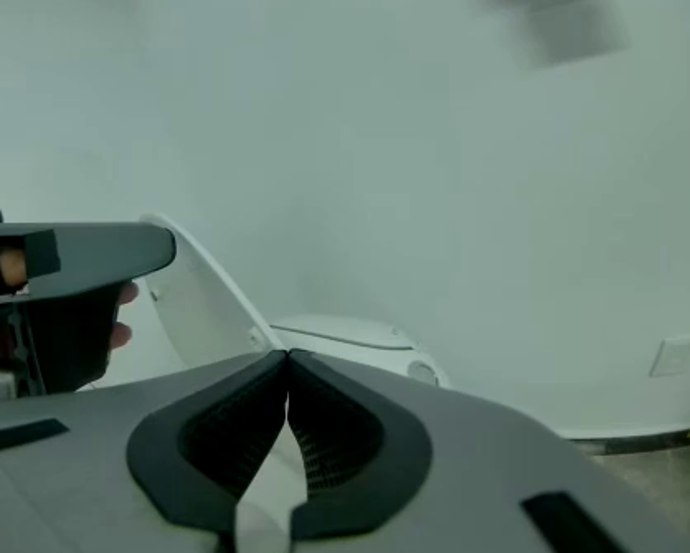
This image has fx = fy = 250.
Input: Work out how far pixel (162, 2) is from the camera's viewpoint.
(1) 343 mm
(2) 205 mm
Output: (1) 343 mm
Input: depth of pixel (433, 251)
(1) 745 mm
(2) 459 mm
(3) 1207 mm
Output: (2) 459 mm
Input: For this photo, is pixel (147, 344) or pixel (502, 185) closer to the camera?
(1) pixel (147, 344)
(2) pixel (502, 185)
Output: (2) pixel (502, 185)
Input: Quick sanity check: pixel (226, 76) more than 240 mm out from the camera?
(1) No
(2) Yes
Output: (2) Yes
